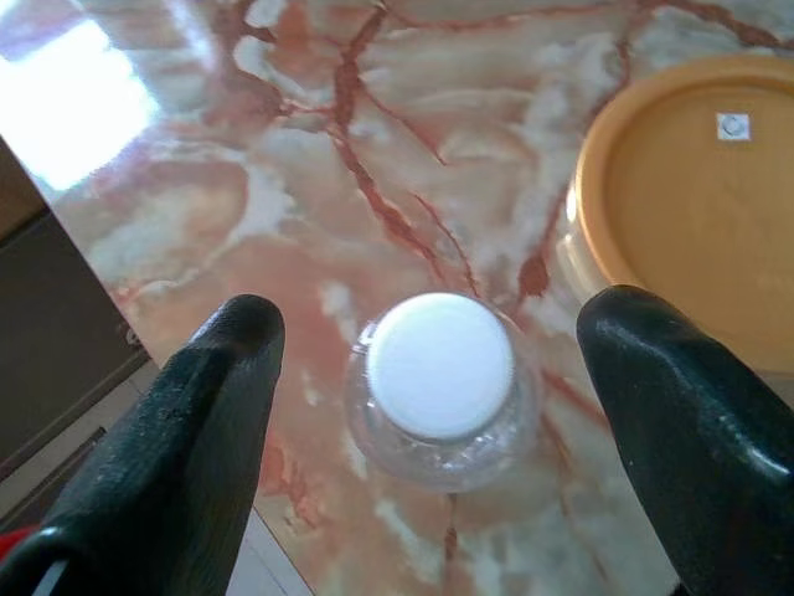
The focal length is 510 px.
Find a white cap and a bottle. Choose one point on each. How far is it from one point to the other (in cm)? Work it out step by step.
White cap: pixel (439, 354), depth: about 9.7 cm
Bottle: pixel (442, 406), depth: about 9.3 cm
Offset across the image: about 0.9 cm
Depth offset = 9.7 - 9.3 = 0.4 cm
Straight-line distance = sqrt(offset across the image^2 + depth offset^2) = sqrt(0.9^2 + 0.4^2) = 1.0 cm
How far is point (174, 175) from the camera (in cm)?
27.3
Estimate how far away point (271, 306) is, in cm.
9.9
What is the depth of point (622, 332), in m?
0.085
